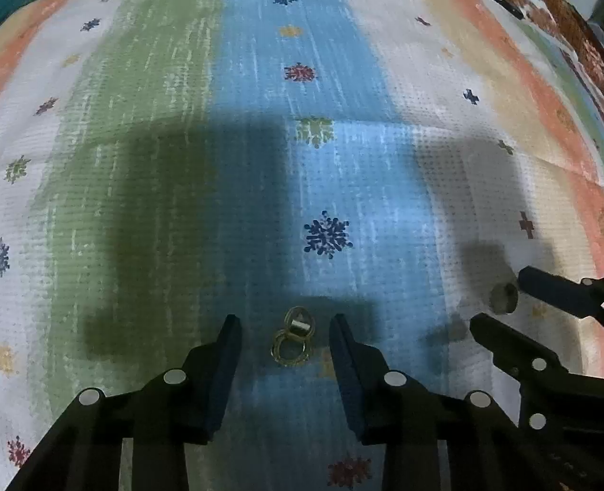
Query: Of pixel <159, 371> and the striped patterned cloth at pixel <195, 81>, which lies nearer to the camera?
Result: Pixel <159, 371>.
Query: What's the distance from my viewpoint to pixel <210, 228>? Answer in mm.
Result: Roughly 130 millimeters.
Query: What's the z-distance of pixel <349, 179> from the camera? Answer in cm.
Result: Roughly 14.6 centimeters.
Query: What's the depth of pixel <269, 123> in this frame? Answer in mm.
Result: Roughly 150 millimeters.
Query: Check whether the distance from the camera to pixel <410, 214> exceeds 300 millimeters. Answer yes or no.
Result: No.
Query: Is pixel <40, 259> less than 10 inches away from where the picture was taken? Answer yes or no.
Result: Yes.
